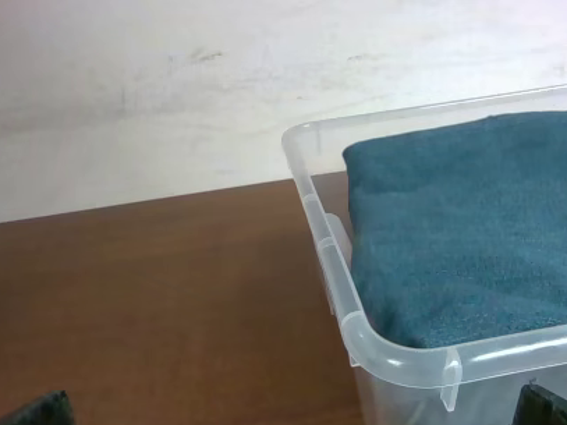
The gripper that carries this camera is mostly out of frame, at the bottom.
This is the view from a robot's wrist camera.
whats the distance to the blue garment seen at (545, 218) from the gripper fingers
Answer in centimetres. Format: JSON
Answer: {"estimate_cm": 21.3}
